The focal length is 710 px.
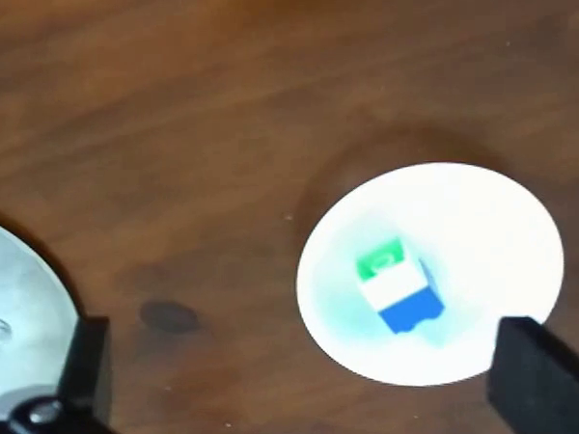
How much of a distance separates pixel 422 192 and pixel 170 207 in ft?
0.455

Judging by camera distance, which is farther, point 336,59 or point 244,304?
point 244,304

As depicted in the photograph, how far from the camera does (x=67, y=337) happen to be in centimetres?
43.1

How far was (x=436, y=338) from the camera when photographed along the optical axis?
42.5 centimetres

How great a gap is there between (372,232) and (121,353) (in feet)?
0.591

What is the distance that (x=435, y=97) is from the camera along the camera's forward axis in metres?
0.389

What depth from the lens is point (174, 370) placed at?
0.459m

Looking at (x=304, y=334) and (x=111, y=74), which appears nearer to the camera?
(x=111, y=74)

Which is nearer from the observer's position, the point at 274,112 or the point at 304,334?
the point at 274,112

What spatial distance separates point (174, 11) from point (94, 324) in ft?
0.846

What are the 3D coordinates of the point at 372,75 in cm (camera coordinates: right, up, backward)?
(4.1, 7.2, -38.3)

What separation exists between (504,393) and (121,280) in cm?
30.6

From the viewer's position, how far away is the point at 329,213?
1.246 feet

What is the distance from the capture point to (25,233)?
41.1 centimetres

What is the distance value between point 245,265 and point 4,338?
161mm

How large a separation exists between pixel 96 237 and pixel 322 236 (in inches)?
5.38

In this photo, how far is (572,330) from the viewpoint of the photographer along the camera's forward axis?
453 millimetres

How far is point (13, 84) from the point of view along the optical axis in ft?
1.227

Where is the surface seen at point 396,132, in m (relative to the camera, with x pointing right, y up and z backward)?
(0.055, 0.045, -0.396)

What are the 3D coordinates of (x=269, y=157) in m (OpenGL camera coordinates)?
(-0.012, 0.033, -0.398)

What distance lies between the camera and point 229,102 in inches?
15.13
